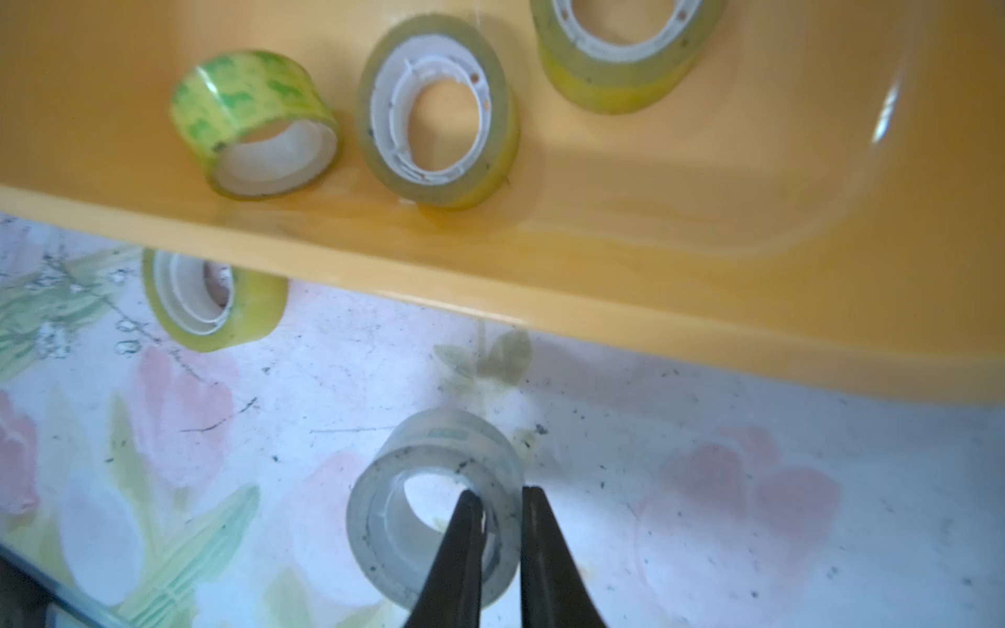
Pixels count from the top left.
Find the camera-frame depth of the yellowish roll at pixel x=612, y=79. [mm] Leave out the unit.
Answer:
87
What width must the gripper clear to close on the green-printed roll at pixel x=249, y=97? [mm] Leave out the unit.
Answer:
36
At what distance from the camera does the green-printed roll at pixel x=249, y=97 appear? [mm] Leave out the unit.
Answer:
90
